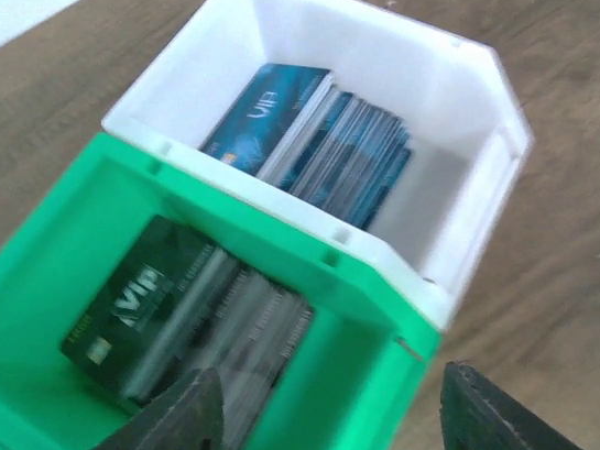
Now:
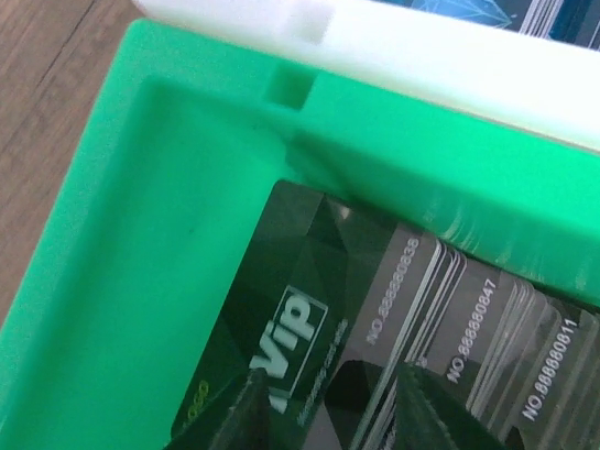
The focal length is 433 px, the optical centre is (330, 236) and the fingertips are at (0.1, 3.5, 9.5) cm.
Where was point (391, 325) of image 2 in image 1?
[192, 283]
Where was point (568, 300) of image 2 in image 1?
[281, 286]
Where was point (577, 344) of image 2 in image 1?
[281, 306]
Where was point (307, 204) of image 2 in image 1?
[165, 226]
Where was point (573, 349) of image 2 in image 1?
[279, 308]
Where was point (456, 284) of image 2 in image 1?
[227, 269]
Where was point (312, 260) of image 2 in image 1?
[161, 253]
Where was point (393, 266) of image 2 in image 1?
[199, 258]
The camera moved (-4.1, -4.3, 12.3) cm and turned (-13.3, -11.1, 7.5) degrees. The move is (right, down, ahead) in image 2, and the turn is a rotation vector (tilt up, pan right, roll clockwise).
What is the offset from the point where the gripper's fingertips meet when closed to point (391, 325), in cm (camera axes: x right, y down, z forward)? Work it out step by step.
Same point in image 1: (192, 283)
Lens distortion: small
With the camera's turn undone = (192, 283) rotated by (13.3, 11.1, -7.5) degrees = (281, 194)
Parallax in y = 194 - 325 = -131 px
Pixels from centre = 194 - 236 = -42 px
Depth = (focal length * move down - pixels from centre * move ahead) / parallax = (433 * (-4.3) - (-42) * 12.3) / (-131) = (-1861.9 - (-516.6)) / (-131) = -1345.3 / (-131) = 10.3 cm
Right of the camera = (x - centre x) * depth / focal length = (391 - 330) * 10.3 / 433 = 1.5 cm
Down from the camera = (y - centre y) * depth / focal length = (325 - 236) * 10.3 / 433 = 2.1 cm
Offset = (right, down, depth) - fingertips = (1.5, 2.1, 10.3) - (0.1, 3.5, 9.5) = (1.4, -1.4, 0.8) cm
Would closing now pinch that exact spot? maybe
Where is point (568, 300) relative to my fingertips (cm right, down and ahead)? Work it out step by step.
Same point in image 1: (281, 286)
Lens distortion: small
With the camera's turn undone = (281, 286) rotated by (13.3, 11.1, -7.5) degrees = (366, 185)
Parallax in x = 366 - 568 = -202 px
Pixels from centre = 366 - 330 = 36 px
Depth = (focal length * move right - pixels from centre * move ahead) / parallax = (433 * (-4.1) - 36 * 12.3) / (-202) = (-1775.3 - 442.8) / (-202) = -2218.1 / (-202) = 11.0 cm
Right of the camera = (x - centre x) * depth / focal length = (568 - 330) * 11.0 / 433 = 6.0 cm
Down from the camera = (y - centre y) * depth / focal length = (300 - 236) * 11.0 / 433 = 1.6 cm
Offset = (right, down, depth) - fingertips = (6.0, 1.6, 11.0) - (0.1, 3.5, 9.5) = (5.9, -1.9, 1.5) cm
Would closing now pinch that exact spot? no
